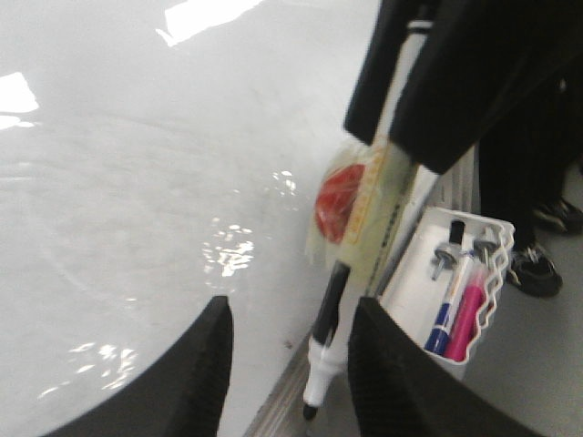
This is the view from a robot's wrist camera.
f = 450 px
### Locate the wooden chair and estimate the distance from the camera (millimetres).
I can't answer that: there isn't a wooden chair in the photo.

### Quick one: depth of the white holder at x=469, y=350?
About 375 mm from the camera.

### Give the pixel coordinates of a marker.
x=323, y=365

